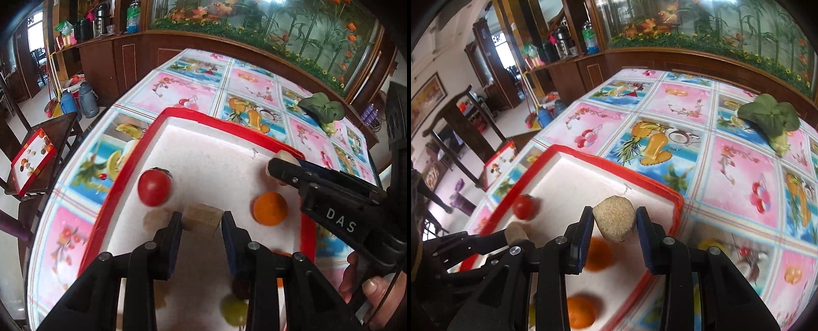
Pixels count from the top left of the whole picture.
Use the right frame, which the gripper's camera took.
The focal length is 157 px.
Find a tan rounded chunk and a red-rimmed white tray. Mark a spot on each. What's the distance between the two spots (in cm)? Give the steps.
Tan rounded chunk: pixel (615, 219), depth: about 10.6 cm
Red-rimmed white tray: pixel (617, 167), depth: about 17.2 cm
Gap in the image plane: about 3.8 cm
Depth gap = 17.2 - 10.6 = 6.6 cm
Distance = sqrt(gap in the image plane^2 + depth gap^2) = sqrt(3.8^2 + 6.6^2) = 7.6 cm
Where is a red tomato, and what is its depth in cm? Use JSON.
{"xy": [525, 207], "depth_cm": 17.0}
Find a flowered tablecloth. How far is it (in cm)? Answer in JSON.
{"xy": [737, 173], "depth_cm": 16.3}
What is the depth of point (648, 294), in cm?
11.0
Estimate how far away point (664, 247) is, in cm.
7.1
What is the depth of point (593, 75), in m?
1.150
